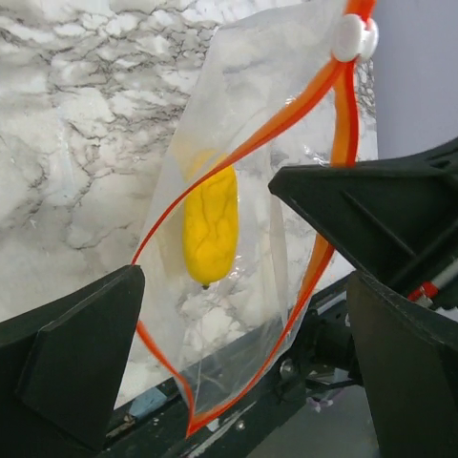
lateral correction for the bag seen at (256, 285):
right: 5 mm
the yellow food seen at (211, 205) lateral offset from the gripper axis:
left: 31 mm
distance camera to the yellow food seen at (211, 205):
305 mm
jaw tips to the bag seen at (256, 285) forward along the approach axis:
167 mm
